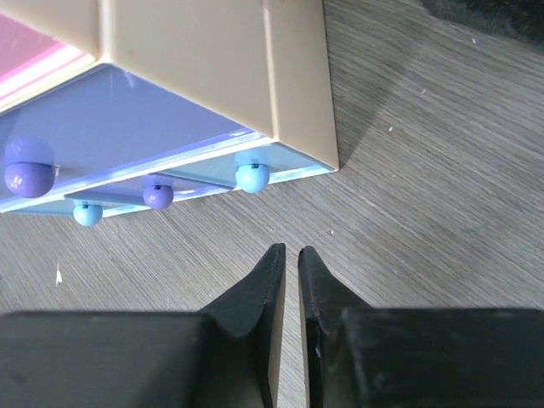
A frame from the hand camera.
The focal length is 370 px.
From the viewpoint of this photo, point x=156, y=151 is 16.9 cm away.
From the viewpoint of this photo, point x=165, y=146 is 16.2 cm away.
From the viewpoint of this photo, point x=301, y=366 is 22.7 cm away.
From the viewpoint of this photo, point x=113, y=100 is 11.3 cm away.
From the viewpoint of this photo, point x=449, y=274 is 18.8 cm away.
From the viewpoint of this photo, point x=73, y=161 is 17.3 cm away.
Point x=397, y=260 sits 20.2 cm from the camera.
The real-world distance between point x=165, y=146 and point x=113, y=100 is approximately 5.0 cm.
